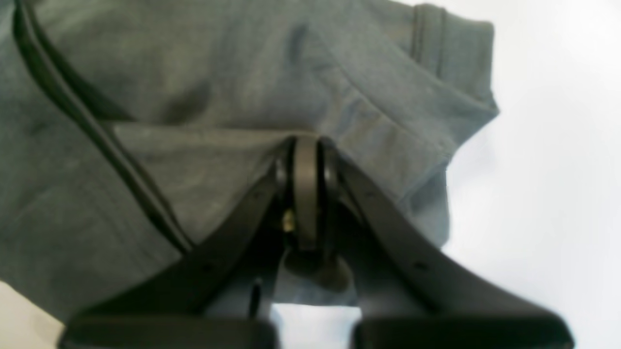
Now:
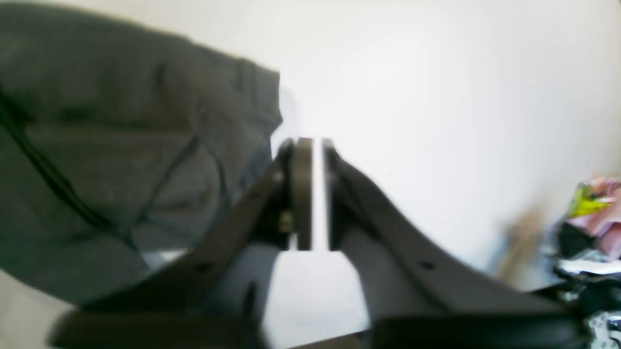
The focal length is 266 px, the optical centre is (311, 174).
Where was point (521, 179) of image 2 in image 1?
out of view
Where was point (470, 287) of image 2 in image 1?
on the gripper
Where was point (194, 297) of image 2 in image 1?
on the gripper
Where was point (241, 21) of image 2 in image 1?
out of view
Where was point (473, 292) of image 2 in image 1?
on the gripper
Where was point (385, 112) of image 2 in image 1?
out of view
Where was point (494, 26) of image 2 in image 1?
out of view
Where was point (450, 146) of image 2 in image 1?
out of view
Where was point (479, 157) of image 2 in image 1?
out of view
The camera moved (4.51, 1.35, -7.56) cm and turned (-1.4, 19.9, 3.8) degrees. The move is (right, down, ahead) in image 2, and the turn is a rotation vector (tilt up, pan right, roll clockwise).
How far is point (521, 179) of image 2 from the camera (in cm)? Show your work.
Match in image 1: out of view, so can't triangulate
Depth ~ 39.6 cm
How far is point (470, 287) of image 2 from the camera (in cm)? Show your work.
Match in image 1: it moves with the camera, so can't triangulate
Depth ~ 5.3 cm
